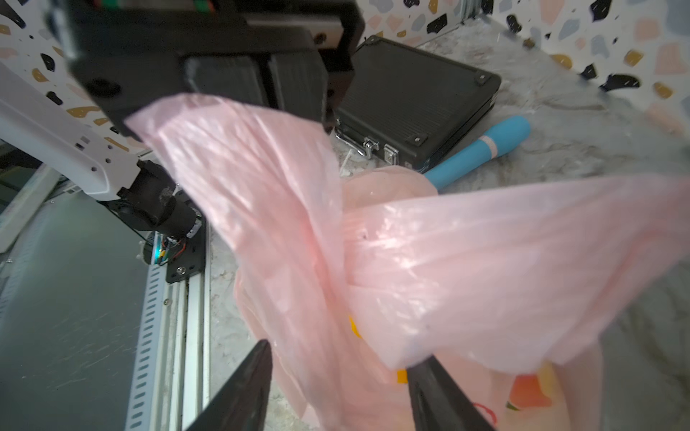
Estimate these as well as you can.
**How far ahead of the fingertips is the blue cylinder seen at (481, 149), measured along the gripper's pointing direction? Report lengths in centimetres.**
30.2 centimetres

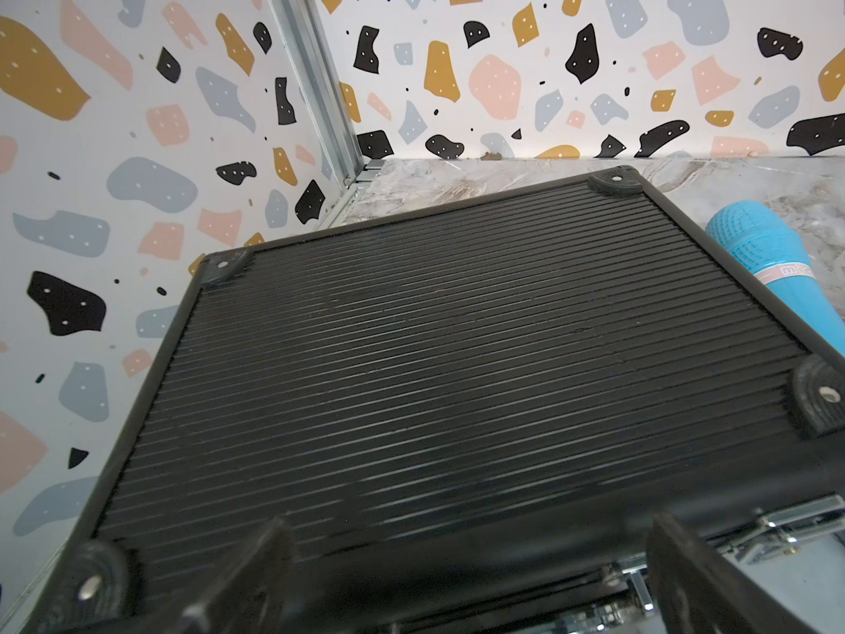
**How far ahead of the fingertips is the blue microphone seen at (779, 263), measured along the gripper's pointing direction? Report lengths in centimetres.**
13.1 centimetres

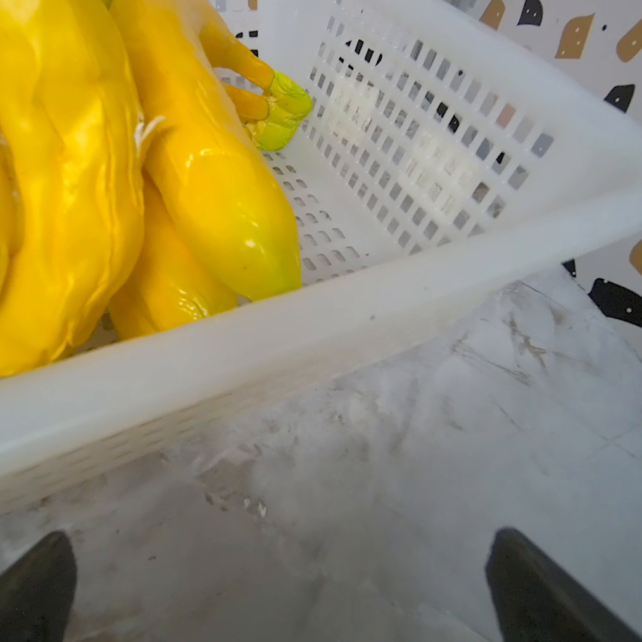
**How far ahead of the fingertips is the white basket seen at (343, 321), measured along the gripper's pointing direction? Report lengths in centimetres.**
0.7 centimetres

